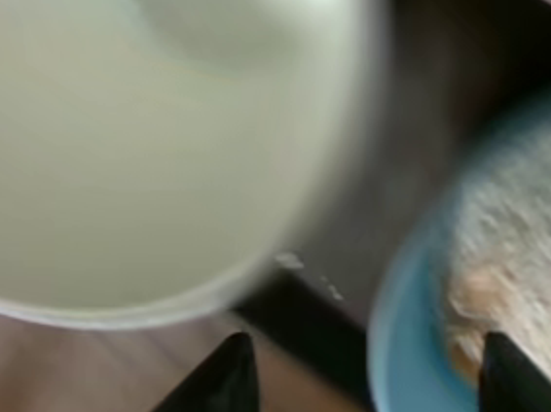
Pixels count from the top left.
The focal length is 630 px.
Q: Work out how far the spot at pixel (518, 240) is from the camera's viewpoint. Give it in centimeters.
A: around 15.9 cm
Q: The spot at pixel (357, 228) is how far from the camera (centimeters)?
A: around 16.7 cm
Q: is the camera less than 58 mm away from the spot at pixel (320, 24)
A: no
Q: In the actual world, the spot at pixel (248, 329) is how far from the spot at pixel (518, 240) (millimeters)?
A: around 79 mm
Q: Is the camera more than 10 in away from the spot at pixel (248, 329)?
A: no
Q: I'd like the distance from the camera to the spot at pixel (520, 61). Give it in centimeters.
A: around 14.0 cm
